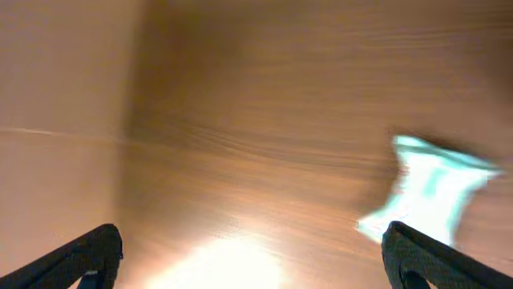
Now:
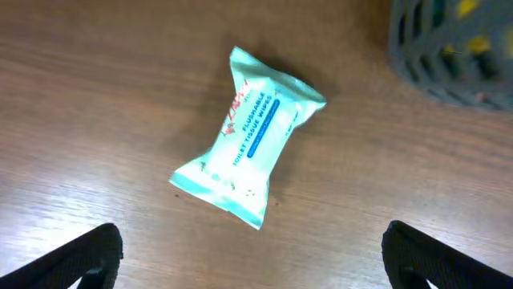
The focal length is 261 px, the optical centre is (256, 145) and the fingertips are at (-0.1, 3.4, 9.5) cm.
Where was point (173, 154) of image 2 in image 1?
[353, 209]
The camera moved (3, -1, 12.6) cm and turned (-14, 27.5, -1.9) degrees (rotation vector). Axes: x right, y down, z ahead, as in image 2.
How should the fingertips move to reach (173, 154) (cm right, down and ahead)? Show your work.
Match in image 1: (353, 209)
Lens distortion: small
With the camera's turn undone = (353, 209) rotated by (14, -27.5, 1.9) degrees = (221, 142)
Shift in x = 221 − 173 = 48 px
Pixels from centre = 221 − 256 = -35 px
Depth = (focal length × move right − pixels from centre × move ahead) / shift = (261 × 3 − (-35) × 12.6) / 48 = (783 − (-441)) / 48 = 1224 / 48 = 25.5 cm
Right of the camera = (x − centre x) × depth / focal length = (173 − 256) × 25.5 / 261 = -8.1 cm
Down from the camera = (y − centre y) × depth / focal length = (154 − 145) × 25.5 / 261 = 0.9 cm
Offset = (right, down, depth) − fingertips = (-8.1, 0.9, 25.5) − (-0.1, 3.4, 9.5) = (-8.0, -2.5, 16.0) cm
Between the fingers? no
